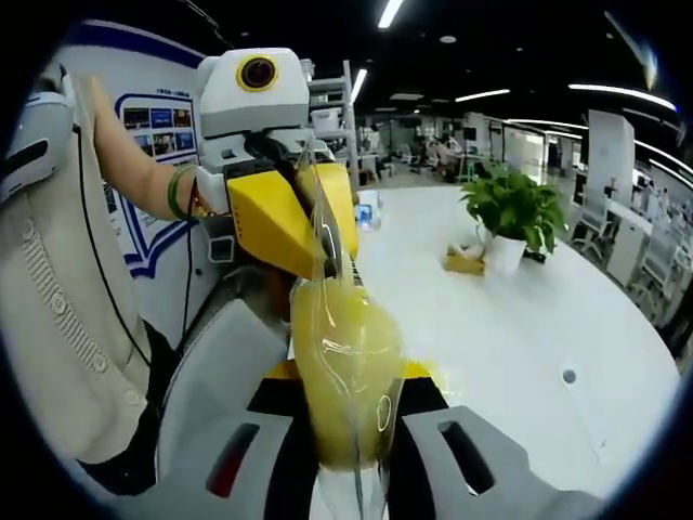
Q1. Depth reading at the spot at column 332, row 118, in centimetres? Roughly is fine.
A1. The spot at column 332, row 118 sits about 202 cm away.

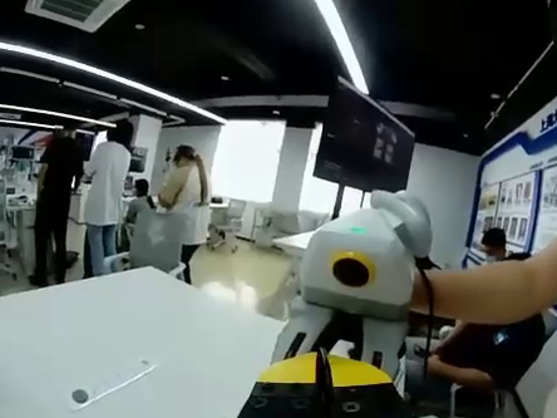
Q2. Depth reading at the spot at column 118, row 190, in centimetres? Roughly is fine.
A2. The spot at column 118, row 190 sits about 204 cm away.

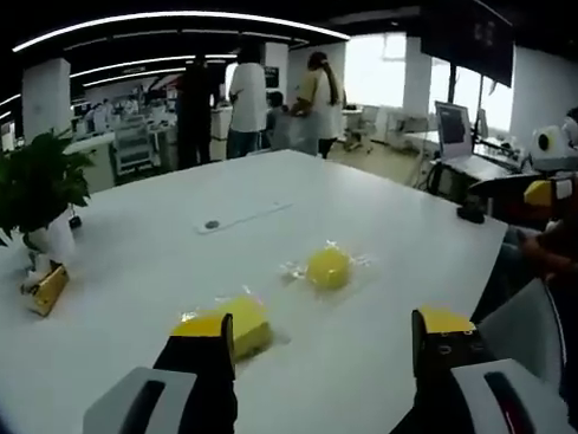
Q3. Depth reading at the spot at column 218, row 65, in centimetres? Roughly is fine.
A3. The spot at column 218, row 65 sits about 290 cm away.

